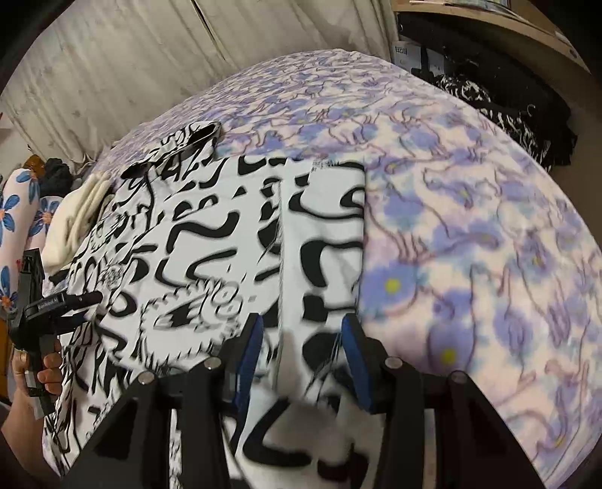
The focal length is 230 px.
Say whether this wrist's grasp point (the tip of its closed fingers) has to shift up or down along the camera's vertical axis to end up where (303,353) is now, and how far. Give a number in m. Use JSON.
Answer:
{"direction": "down", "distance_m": 0.027}

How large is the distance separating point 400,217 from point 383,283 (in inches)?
2.85

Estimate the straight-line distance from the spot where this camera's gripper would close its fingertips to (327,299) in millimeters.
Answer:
39

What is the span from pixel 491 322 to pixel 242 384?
0.174 m

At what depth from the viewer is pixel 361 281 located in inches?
6.98

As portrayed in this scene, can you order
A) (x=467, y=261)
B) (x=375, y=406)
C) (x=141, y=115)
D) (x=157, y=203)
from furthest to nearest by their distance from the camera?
1. (x=141, y=115)
2. (x=157, y=203)
3. (x=467, y=261)
4. (x=375, y=406)

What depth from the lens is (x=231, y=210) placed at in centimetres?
27.2

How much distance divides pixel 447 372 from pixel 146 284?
32.0 cm

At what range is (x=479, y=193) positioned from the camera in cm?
19.3

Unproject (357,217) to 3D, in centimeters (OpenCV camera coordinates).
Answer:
(5.0, -3.7, 19.9)

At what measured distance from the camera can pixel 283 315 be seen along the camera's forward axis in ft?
0.550

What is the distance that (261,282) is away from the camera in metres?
0.196

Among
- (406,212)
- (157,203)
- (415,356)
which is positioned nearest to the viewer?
(415,356)

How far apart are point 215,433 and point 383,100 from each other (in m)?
0.488

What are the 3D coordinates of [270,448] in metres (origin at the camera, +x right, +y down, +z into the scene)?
(-0.021, 0.128, 0.116)

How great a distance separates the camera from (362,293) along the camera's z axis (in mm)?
174

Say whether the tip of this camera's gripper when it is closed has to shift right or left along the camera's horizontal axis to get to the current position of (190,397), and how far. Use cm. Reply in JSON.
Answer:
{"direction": "left", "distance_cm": 3.6}

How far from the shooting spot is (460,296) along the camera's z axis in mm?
146

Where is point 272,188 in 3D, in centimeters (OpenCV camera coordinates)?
(-3.5, -8.6, 27.0)

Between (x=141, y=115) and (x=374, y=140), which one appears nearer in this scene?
(x=374, y=140)

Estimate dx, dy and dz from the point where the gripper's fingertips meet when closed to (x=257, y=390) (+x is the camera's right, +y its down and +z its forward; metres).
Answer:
(-0.033, 0.060, 0.018)

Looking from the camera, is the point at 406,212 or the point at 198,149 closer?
the point at 406,212

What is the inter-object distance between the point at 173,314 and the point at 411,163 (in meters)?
0.318

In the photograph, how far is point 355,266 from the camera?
17.1cm

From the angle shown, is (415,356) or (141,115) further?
(141,115)

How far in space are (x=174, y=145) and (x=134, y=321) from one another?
42.7cm

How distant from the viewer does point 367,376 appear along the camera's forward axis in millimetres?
72
